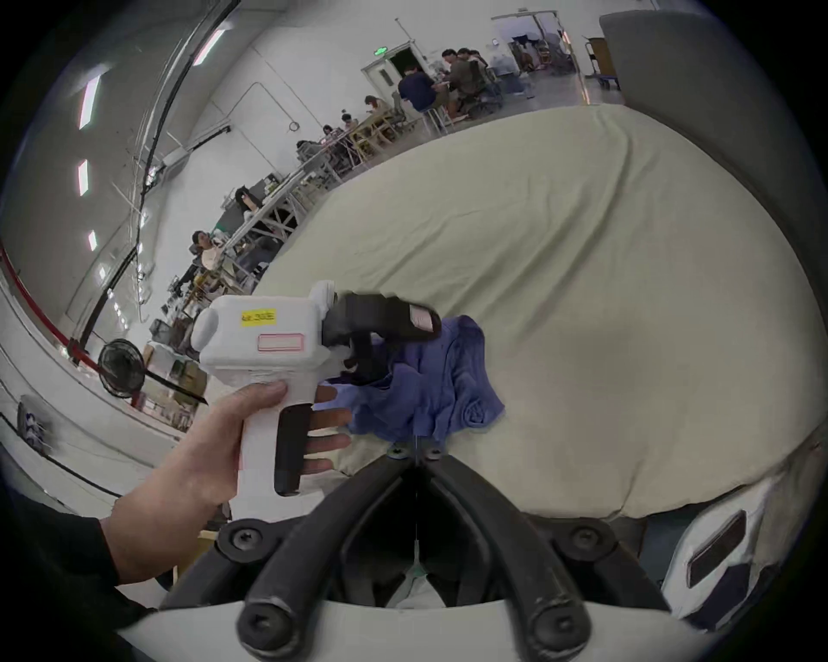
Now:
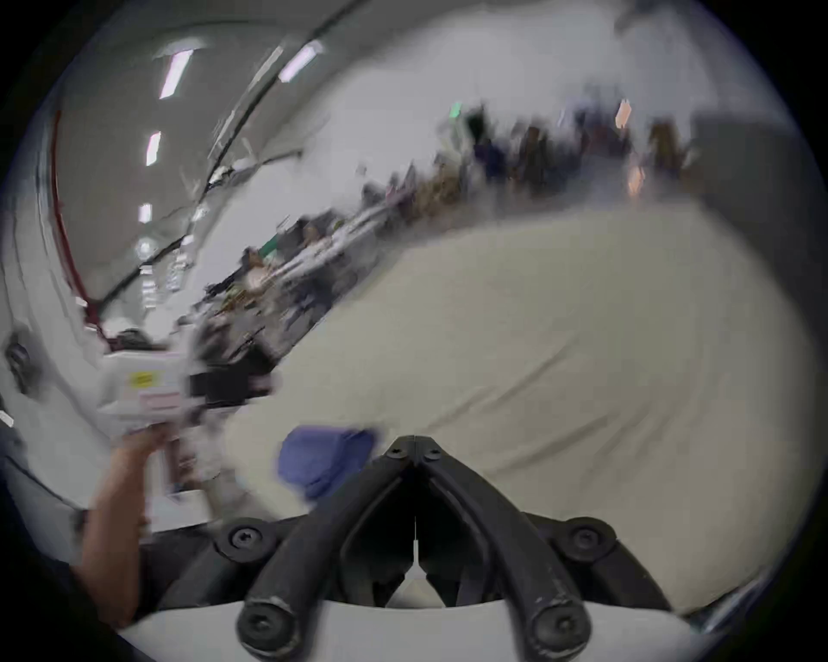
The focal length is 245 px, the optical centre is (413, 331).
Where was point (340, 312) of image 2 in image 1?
[281, 262]
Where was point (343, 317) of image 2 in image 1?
[282, 265]
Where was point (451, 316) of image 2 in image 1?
[363, 233]
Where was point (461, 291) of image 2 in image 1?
[375, 210]
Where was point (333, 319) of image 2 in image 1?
[275, 269]
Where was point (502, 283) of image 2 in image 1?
[411, 193]
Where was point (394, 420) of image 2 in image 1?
hidden
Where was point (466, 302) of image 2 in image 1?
[377, 218]
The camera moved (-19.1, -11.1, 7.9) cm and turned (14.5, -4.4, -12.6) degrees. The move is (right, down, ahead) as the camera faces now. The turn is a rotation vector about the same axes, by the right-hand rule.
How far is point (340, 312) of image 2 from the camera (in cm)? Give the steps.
Same point in image 1: (281, 262)
Lens distortion: too large to triangulate
Estimated depth ≈ 127.6 cm
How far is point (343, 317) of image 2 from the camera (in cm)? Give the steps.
Same point in image 1: (282, 265)
Lens distortion: too large to triangulate
Estimated depth ≈ 119.7 cm
